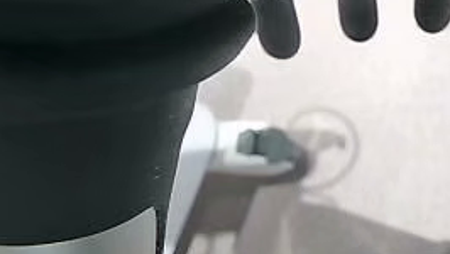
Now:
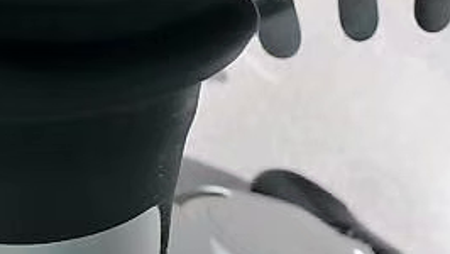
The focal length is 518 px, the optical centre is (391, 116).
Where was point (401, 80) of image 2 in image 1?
out of view
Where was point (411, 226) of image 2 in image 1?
out of view
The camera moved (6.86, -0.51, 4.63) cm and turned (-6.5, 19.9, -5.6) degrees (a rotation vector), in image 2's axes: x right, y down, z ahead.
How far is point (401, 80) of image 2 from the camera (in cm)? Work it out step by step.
Same point in image 1: out of view, so can't triangulate
Depth by eye ≈ 55.7 cm
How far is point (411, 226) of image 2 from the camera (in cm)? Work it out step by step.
Same point in image 1: out of view, so can't triangulate
Depth by eye ≈ 55.6 cm
